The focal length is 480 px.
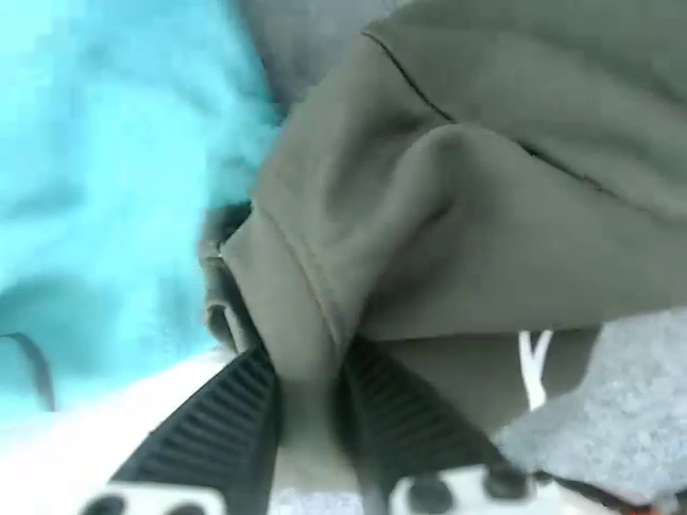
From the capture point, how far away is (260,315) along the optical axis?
117mm

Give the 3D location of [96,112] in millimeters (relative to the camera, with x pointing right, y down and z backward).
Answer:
(-74, -44, -147)

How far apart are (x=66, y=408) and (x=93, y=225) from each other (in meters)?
0.060

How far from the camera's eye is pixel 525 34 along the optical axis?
0.152m

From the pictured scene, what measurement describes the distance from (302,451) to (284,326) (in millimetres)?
31

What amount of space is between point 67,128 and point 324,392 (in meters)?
0.112

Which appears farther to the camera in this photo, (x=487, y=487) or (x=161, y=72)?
(x=161, y=72)

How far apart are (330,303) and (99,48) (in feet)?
0.321

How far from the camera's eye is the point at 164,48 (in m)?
0.142

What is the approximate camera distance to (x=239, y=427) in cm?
9.3

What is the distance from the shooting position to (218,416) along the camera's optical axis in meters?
0.094

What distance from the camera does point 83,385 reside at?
0.514 feet

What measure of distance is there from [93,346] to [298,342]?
3.48 inches

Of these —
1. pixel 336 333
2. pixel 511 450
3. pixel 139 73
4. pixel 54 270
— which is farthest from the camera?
pixel 511 450

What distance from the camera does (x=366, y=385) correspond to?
0.106 m

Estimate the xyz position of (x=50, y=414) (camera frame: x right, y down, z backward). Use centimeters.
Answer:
(-9.2, 4.9, -15.4)

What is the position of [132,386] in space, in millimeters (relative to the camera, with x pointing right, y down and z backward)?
(-70, 43, -163)

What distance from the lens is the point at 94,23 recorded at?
0.131 meters

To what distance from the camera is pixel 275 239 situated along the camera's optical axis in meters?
0.119

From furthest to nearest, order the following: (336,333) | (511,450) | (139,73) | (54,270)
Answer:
(511,450)
(54,270)
(139,73)
(336,333)

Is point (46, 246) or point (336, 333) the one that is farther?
point (46, 246)

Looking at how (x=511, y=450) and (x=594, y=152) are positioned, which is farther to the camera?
(x=511, y=450)

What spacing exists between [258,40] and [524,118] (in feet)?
0.306
